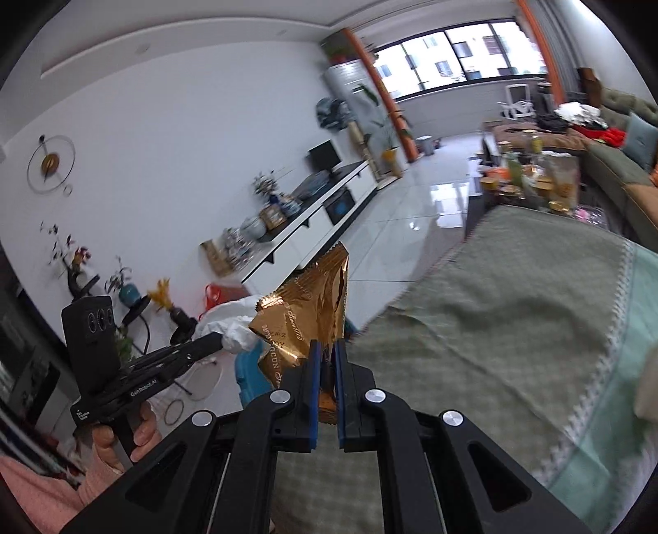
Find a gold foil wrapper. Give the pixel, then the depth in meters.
(306, 316), 0.14 m
